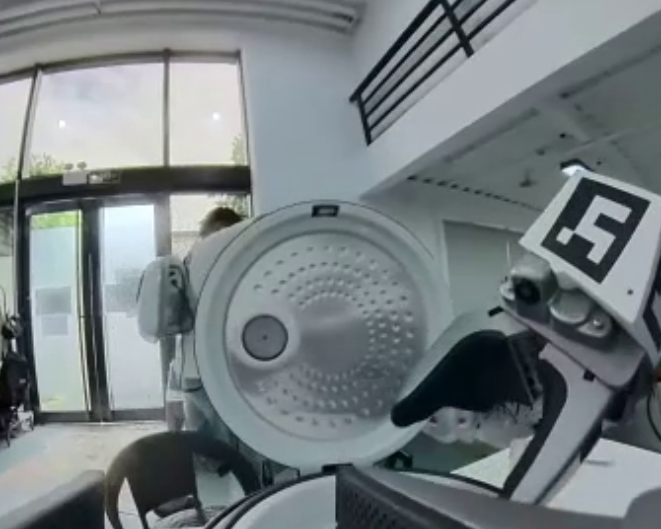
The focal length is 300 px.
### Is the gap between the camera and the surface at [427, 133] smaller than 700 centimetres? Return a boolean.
True

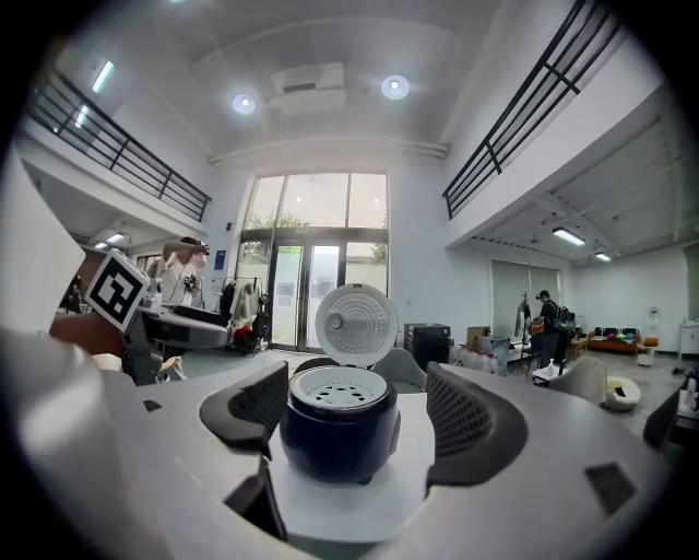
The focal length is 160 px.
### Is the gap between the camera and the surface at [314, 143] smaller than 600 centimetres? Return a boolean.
True

